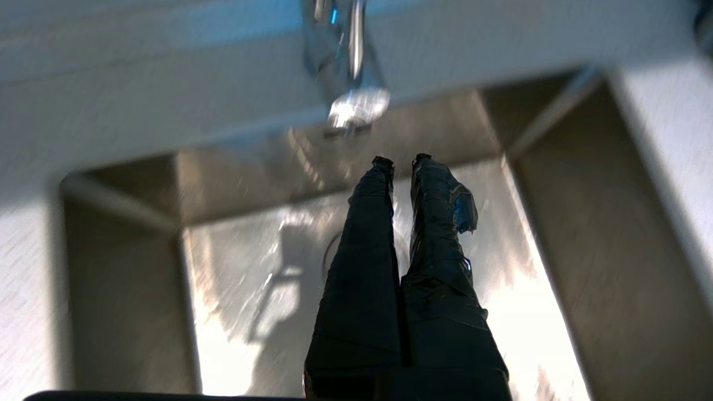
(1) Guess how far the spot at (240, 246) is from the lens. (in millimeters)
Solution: The camera sees the spot at (240, 246) at a depth of 475 mm.
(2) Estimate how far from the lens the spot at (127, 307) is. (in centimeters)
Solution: Seen from the camera, the spot at (127, 307) lies at a depth of 35.2 cm.
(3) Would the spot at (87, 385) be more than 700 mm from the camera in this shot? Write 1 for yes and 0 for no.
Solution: 0
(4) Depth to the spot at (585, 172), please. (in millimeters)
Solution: The spot at (585, 172) lies at roughly 408 mm from the camera.
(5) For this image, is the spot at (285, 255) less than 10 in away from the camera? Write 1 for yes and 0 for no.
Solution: 0
